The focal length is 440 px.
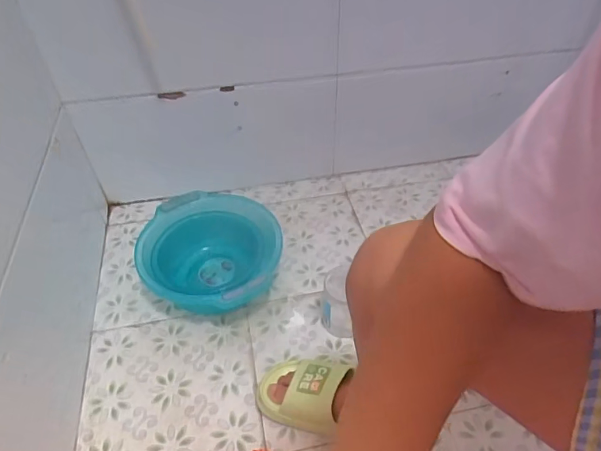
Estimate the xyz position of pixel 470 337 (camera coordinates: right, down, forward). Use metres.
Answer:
(0.110, 0.072, 0.282)

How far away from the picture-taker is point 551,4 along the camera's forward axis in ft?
3.38

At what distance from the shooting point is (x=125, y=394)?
2.637 ft

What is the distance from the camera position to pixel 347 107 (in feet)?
3.68

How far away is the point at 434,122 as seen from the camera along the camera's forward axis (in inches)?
47.40

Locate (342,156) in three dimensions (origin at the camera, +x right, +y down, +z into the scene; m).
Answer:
(0.122, -0.199, 1.282)

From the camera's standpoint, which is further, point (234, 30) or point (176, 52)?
point (176, 52)

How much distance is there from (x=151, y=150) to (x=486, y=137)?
0.93 meters

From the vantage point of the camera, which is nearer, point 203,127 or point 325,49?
point 325,49

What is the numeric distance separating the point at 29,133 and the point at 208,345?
607mm

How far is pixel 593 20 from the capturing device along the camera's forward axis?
3.582ft

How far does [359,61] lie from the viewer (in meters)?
0.96

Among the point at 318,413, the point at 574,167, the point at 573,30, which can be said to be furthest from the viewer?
the point at 573,30

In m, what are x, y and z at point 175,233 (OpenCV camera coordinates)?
(-0.278, 0.018, 0.993)

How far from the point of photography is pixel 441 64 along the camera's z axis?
3.417ft

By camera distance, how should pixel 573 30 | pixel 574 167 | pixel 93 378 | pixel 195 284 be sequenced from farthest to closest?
pixel 573 30 → pixel 195 284 → pixel 93 378 → pixel 574 167

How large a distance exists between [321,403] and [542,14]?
101.1 centimetres

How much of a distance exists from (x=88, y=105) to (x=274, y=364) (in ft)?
2.41

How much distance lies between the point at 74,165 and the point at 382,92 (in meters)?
0.77

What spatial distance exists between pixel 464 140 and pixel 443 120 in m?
0.10

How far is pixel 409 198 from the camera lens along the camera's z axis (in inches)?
45.93

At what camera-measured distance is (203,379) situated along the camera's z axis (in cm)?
82.0

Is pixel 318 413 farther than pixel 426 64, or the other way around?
pixel 426 64
